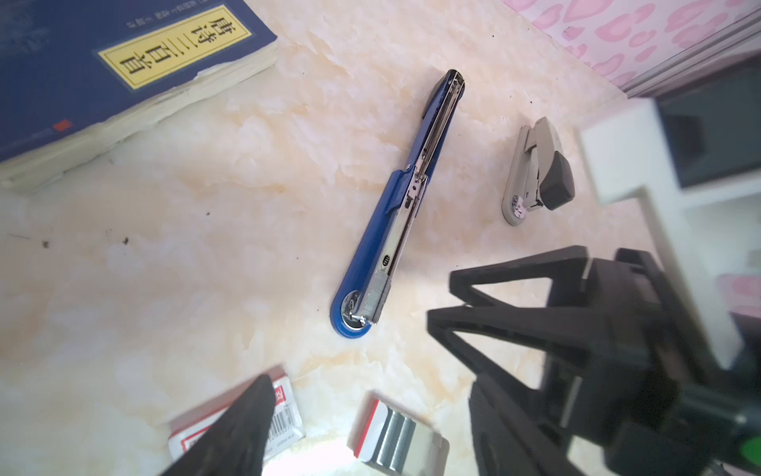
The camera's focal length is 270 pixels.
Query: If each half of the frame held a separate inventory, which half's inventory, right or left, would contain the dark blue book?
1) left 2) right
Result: 1
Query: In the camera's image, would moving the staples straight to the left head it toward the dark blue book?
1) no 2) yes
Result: 2
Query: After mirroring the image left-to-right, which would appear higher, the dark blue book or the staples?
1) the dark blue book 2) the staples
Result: 1
